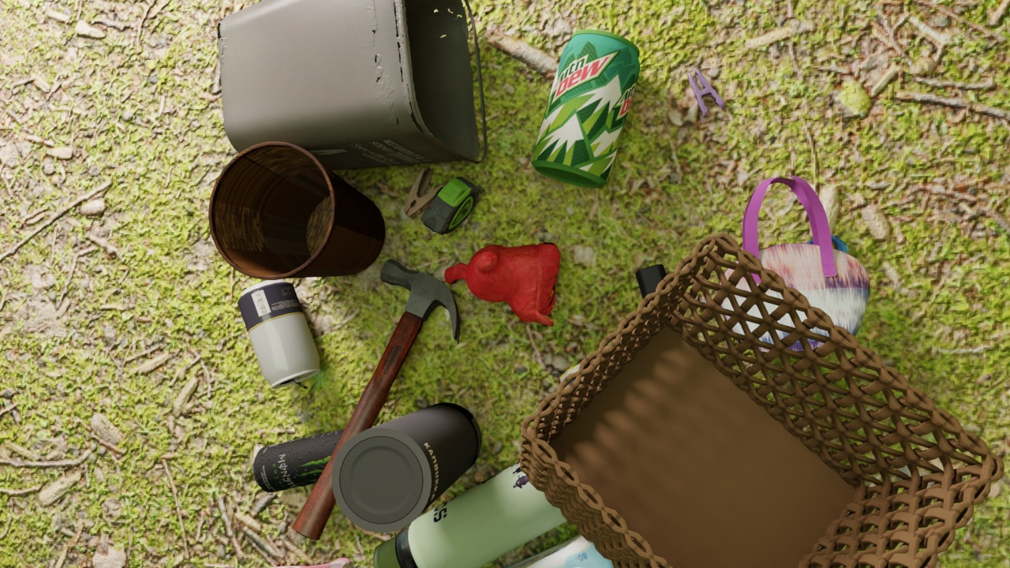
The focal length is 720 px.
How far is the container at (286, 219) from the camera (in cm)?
76.6
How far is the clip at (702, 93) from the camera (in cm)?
76.1
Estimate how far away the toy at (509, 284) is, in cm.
76.6
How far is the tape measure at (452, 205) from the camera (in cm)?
79.1
